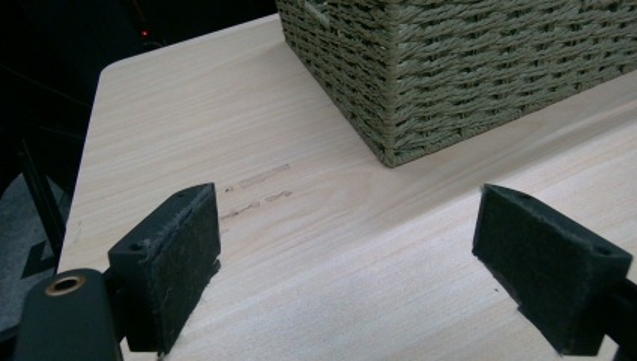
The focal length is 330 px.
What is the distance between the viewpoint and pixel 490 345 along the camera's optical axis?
14.9 cm

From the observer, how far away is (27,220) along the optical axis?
3.815 feet

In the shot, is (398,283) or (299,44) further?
(299,44)

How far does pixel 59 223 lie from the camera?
2.971 ft

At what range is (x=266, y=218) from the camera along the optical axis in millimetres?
219

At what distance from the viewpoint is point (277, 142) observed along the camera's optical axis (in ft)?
0.90

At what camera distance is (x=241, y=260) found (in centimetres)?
20.0

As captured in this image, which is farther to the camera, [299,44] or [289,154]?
[299,44]

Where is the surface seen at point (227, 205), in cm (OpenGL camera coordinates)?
(-6.5, -1.7, -23.3)

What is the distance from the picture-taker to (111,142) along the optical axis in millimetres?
312

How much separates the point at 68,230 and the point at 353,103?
234 millimetres

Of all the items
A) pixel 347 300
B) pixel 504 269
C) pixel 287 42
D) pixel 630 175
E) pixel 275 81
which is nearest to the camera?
pixel 504 269

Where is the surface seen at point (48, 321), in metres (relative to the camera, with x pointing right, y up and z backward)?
(-0.043, -0.022, -0.052)

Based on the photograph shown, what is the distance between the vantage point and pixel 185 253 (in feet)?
0.25

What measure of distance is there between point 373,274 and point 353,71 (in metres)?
0.14

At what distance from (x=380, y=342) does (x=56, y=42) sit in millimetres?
1415

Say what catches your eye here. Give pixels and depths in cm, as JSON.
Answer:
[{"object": "woven basket", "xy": [464, 68], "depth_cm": 20.3}, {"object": "tabletop", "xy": [259, 187], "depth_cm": 24.1}]
